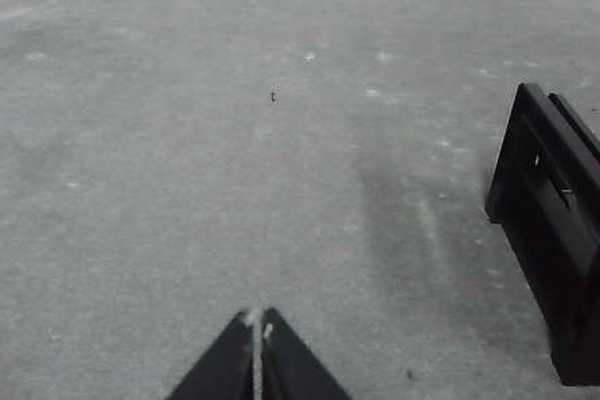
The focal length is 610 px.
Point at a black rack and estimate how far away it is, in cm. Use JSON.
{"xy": [592, 239], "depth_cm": 24.1}
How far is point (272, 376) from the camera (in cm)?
9.7
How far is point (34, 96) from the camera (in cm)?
46.9
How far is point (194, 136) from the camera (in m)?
0.42
